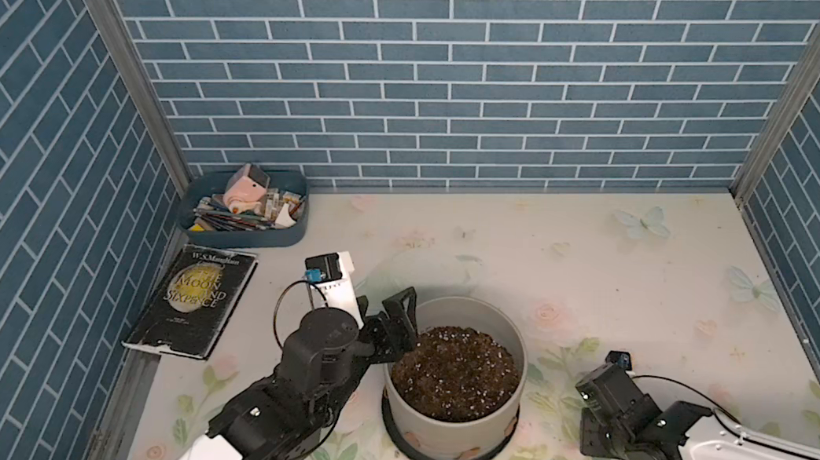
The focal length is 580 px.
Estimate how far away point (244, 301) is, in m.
1.054
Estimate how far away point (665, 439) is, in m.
0.625
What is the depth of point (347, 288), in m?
0.656
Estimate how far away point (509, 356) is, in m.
0.871
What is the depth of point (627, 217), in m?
1.197
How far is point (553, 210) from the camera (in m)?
1.210
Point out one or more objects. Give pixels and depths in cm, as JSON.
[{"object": "white ceramic pot with soil", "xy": [459, 396], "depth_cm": 82.7}, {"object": "teal tray with clutter", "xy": [247, 204], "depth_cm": 113.0}, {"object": "black book gold cover", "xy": [193, 300], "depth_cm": 103.5}]
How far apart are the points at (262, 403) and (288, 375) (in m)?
0.041
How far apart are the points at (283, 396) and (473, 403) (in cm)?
32.8
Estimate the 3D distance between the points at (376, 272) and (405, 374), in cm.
28.9
